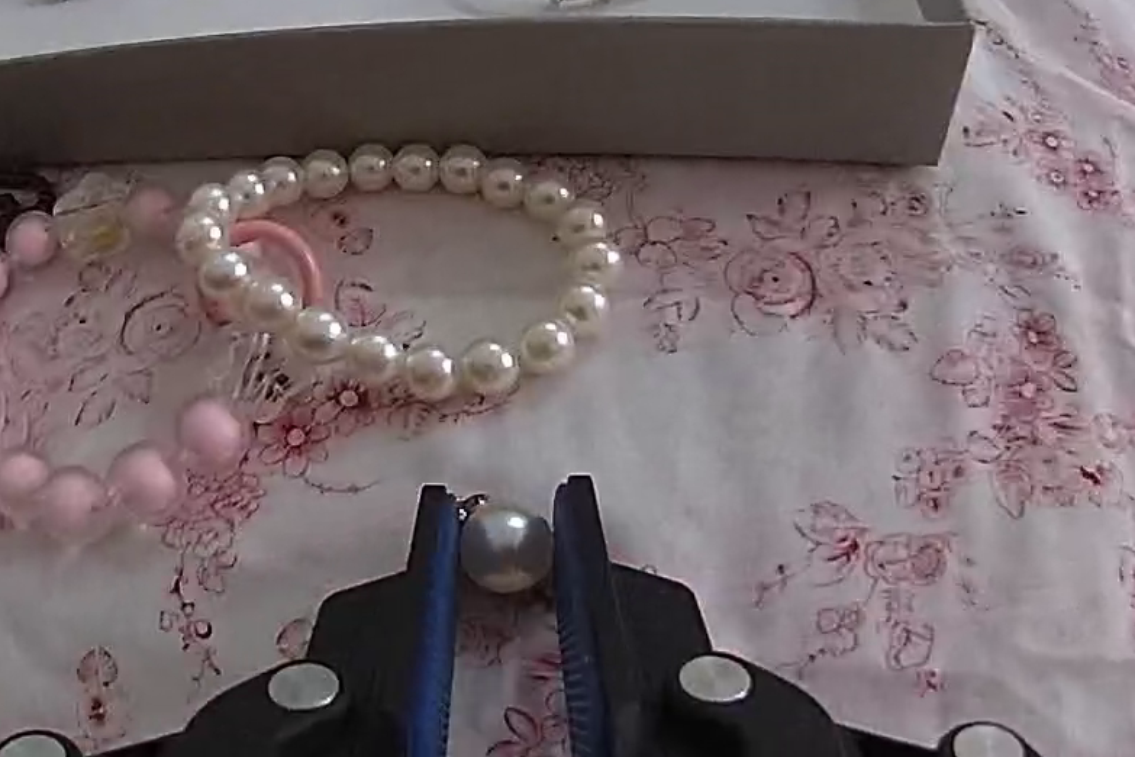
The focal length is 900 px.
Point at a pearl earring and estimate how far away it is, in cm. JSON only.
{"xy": [506, 547], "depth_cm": 12.1}
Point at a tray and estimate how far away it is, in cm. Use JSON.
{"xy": [366, 100], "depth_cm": 16.8}
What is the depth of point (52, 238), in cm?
17.4
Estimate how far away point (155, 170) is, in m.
0.19
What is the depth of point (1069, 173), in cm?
16.4
